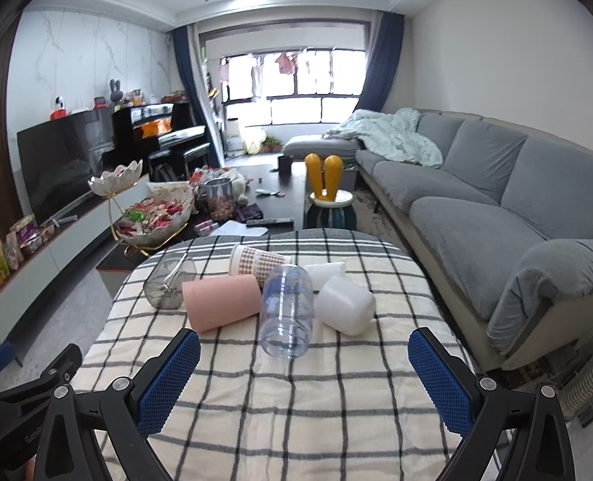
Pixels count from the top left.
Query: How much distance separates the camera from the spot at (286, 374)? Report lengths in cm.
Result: Roughly 27.3 cm from the viewpoint.
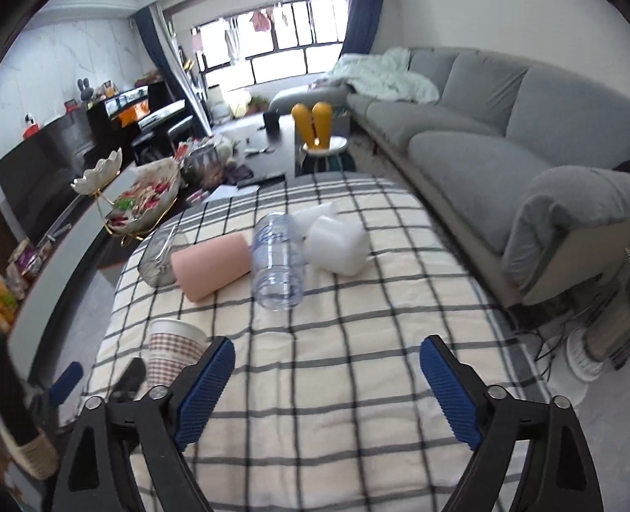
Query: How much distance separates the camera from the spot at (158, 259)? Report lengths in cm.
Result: Roughly 34.7 cm from the viewpoint.
